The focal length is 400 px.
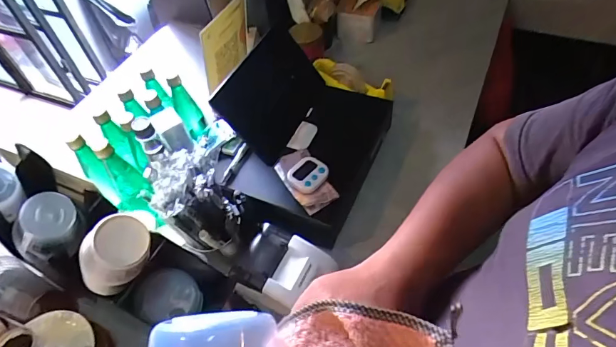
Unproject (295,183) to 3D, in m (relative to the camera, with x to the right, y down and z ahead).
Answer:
(-0.022, 0.018, 0.714)

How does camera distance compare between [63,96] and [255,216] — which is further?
[63,96]

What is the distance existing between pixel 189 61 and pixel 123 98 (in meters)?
0.506

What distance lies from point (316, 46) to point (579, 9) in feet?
2.740

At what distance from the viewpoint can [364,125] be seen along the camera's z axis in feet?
2.805

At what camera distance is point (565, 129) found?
1.183 feet

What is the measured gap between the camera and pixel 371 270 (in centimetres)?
35.0

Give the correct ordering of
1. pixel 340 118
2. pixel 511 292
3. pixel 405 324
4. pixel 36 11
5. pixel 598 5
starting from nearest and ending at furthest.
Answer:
pixel 405 324 < pixel 511 292 < pixel 340 118 < pixel 598 5 < pixel 36 11

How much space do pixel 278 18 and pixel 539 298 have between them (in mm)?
962

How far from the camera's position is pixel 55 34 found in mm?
2107

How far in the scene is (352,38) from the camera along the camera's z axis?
1114mm

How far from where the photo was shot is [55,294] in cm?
64.6

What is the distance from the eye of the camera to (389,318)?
0.889ft

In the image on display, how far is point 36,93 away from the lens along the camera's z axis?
240.7 cm

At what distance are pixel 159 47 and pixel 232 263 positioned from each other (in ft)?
2.909

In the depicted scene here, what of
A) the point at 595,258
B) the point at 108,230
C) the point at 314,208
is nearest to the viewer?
the point at 595,258

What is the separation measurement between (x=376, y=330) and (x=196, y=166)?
42.5 centimetres

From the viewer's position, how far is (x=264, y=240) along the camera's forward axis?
0.694 meters

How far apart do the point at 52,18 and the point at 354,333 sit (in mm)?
2379

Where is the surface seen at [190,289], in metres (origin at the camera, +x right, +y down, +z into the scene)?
(-0.172, 0.170, 0.591)

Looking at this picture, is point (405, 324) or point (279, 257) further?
point (279, 257)

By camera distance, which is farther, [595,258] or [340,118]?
[340,118]

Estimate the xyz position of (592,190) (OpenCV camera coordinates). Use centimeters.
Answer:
(19.0, 1.2, 26.9)
